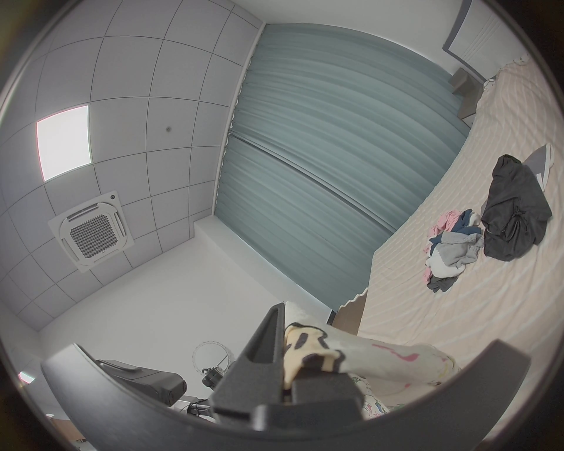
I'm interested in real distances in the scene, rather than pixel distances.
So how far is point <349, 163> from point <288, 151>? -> Estimated: 72.6 centimetres.
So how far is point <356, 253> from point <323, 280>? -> Estimated: 70.5 centimetres.
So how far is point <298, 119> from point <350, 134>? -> Estimated: 60.1 centimetres.
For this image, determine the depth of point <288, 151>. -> About 170.1 centimetres.
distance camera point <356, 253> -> The depth is 176.2 centimetres.
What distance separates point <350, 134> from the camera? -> Depth: 130.2 centimetres.
